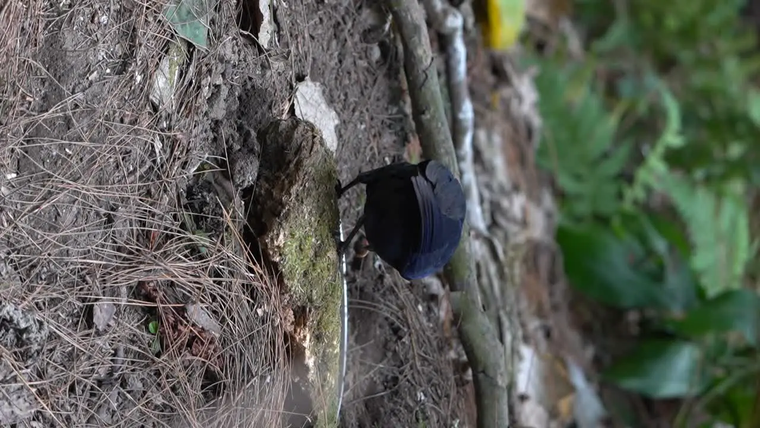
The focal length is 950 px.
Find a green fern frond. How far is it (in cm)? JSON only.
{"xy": [580, 141], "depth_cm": 182.3}
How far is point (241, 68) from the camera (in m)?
1.11
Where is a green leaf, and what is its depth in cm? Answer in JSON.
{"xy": [607, 267], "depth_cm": 173.3}
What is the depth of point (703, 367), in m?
1.74
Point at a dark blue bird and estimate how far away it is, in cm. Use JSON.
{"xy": [410, 216], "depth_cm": 103.2}
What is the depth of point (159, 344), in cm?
105.2
